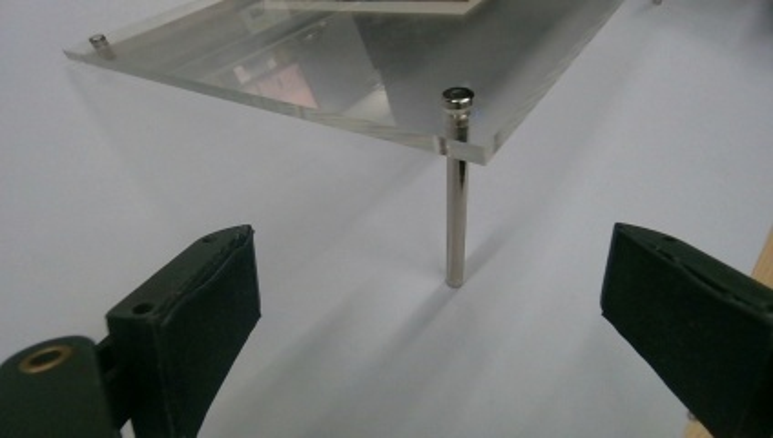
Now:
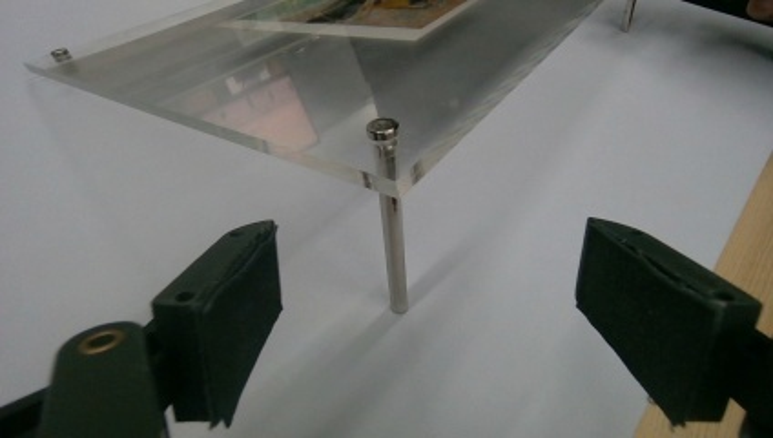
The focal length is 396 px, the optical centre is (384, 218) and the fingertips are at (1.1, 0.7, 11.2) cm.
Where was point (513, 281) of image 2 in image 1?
[563, 256]
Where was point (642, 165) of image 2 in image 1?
[684, 139]
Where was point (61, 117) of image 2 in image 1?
[102, 102]
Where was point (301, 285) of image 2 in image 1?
[355, 259]
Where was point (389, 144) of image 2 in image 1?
[463, 113]
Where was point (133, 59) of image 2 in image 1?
[167, 42]
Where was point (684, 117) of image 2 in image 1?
[726, 91]
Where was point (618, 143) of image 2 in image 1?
[659, 117]
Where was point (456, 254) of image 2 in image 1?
[507, 229]
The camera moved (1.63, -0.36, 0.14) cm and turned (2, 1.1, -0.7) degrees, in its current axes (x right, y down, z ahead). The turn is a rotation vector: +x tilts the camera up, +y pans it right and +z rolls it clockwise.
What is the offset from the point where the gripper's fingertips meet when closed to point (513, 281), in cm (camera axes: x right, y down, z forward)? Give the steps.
Same point in image 1: (563, 256)
Lens distortion: small
Without the rotation = (563, 256) rotated by (-2, -1.1, 0.7) degrees = (554, 272)
Disparity in x = 554 - 513 = 41 px
Pixels from centre = 554 - 384 = 170 px
Depth = (focal length · move right - pixels from centre · move ahead) / disparity = (396 · 1.63 - 170 · 0.14) / 41 = (645.48 - 23.8) / 41 = 621.68 / 41 = 15.2 cm
Right of the camera = (x - centre x) · depth / focal length = (513 - 384) · 15.2 / 396 = 5.0 cm
Down from the camera = (y - centre y) · depth / focal length = (281 - 218) · 15.2 / 396 = 2.4 cm
Offset = (right, down, depth) - fingertips = (5.0, 2.4, 15.2) - (1.1, 0.7, 11.2) = (3.9, 1.7, 4.0) cm
Would closing now pinch that exact spot? no
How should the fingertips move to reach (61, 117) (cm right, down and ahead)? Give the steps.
Same point in image 1: (102, 102)
Lens distortion: small
Without the rotation = (102, 102) rotated by (-2, -1.1, 0.7) degrees = (95, 112)
Disparity in x = 95 - 61 = 34 px
Pixels from centre = 95 - 384 = -289 px
Depth = (focal length · move right - pixels from centre · move ahead) / disparity = (396 · 1.63 - (-289) · 0.14) / 34 = (645.48 - (-40.46)) / 34 = 685.94 / 34 = 20.2 cm
Right of the camera ≈ -16.7 cm
Down from the camera ≈ -5.2 cm
Offset = (right, down, depth) - fingertips = (-16.7, -5.2, 20.2) - (1.1, 0.7, 11.2) = (-17.8, -5.9, 9.0) cm
Would closing now pinch that exact spot? no
